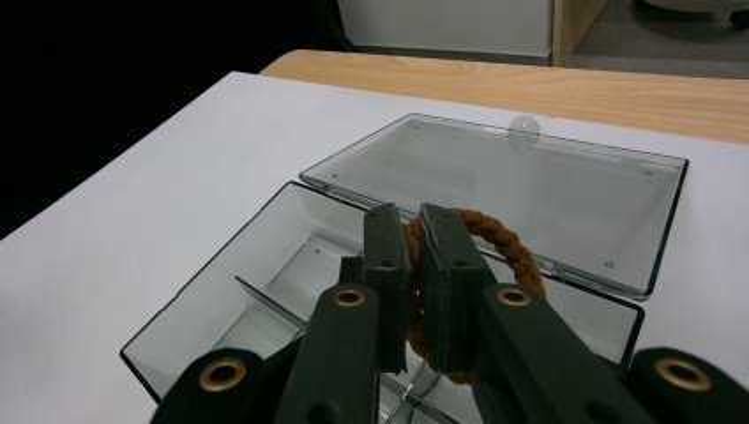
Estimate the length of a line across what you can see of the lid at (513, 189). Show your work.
Physical size ≈ 18.7 cm
Opposite edges: (351, 146), (666, 231)
Size in pixels = √((666 − 351)² + (231 − 146)²) = 326 px
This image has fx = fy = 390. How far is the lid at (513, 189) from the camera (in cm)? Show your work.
Distance = focal length × physical size ÷ size in pixels = 390 × 18.7 ÷ 326 = 22.4 cm
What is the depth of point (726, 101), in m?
0.261
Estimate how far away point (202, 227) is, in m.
0.297
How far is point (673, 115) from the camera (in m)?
0.265
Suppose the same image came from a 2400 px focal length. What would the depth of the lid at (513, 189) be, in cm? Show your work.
Distance = focal length × physical size ÷ size in pixels = 2400 × 18.7 ÷ 326 = 137.7 cm
